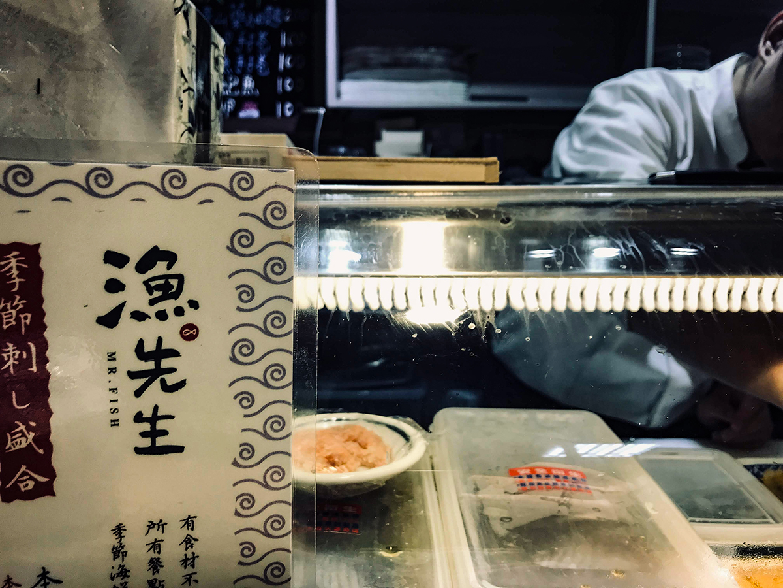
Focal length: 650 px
**Taking depth into account, what's the distance between the white ceramic bowl located at [374, 477] and the pink minced fish in bowl located at [340, 449]?**
48 mm

